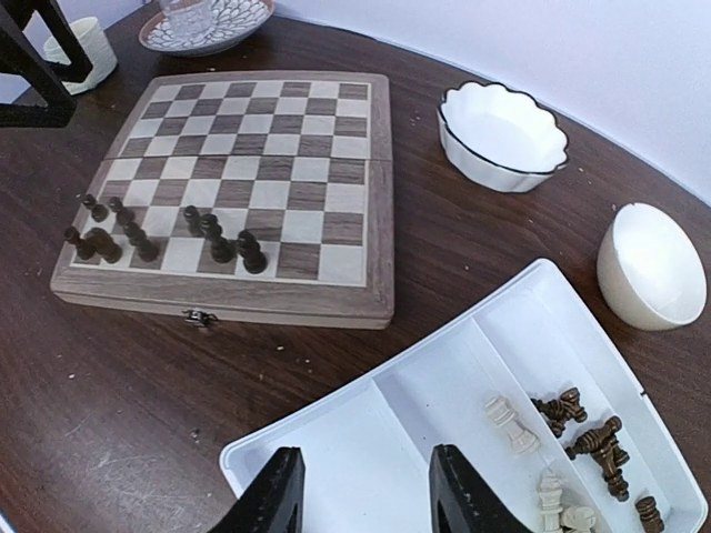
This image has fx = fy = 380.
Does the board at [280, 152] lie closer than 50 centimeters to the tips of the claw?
yes

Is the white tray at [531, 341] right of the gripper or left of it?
Should be right.

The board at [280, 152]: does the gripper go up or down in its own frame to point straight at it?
In gripper coordinates, the vertical direction toward the board at [280, 152] is up.

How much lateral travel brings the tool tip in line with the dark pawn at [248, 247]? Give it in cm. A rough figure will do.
8 centimeters to the left to line up with the dark pawn at [248, 247].

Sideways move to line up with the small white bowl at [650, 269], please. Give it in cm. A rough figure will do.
Best guess: 28 centimeters to the right.

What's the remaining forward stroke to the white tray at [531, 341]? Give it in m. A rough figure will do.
Around 0.16 meters forward.

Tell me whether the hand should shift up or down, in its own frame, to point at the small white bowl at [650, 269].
To aim directly at the small white bowl at [650, 269], the end effector must shift, in its own frame, down.

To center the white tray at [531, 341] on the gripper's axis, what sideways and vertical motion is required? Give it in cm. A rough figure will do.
To line the gripper up with the white tray at [531, 341] in its own frame, it should move 13 centimeters to the right and 8 centimeters down.

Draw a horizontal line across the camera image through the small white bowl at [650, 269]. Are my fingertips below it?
Yes.

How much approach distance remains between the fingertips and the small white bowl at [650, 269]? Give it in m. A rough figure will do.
About 0.20 meters.

